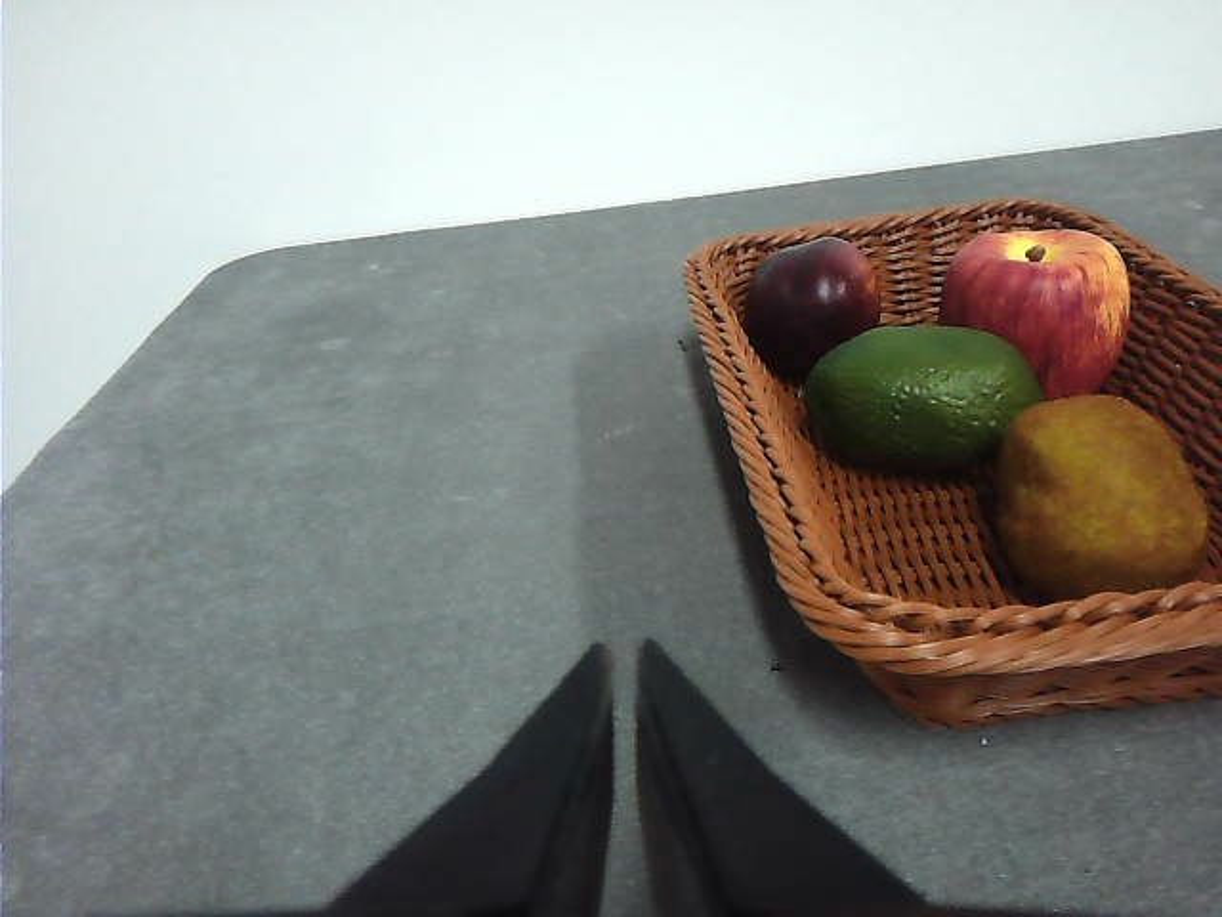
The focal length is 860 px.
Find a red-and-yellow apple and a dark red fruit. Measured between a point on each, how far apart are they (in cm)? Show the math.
Red-and-yellow apple: pixel (1041, 295), depth ≈ 32.6 cm
Dark red fruit: pixel (810, 298), depth ≈ 37.7 cm
Offset across the image ≈ 7.5 cm
Depth offset = 37.7 - 32.6 = 5.1 cm
Distance = √(offset across the image² + depth offset²) = √(7.5² + 5.1²) = 9.1 cm
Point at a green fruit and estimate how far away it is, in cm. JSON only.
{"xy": [923, 394], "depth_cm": 31.0}
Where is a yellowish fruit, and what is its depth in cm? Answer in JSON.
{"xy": [1096, 493], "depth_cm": 25.9}
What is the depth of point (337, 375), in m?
0.49
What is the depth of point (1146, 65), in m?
0.68
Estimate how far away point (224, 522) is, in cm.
37.8
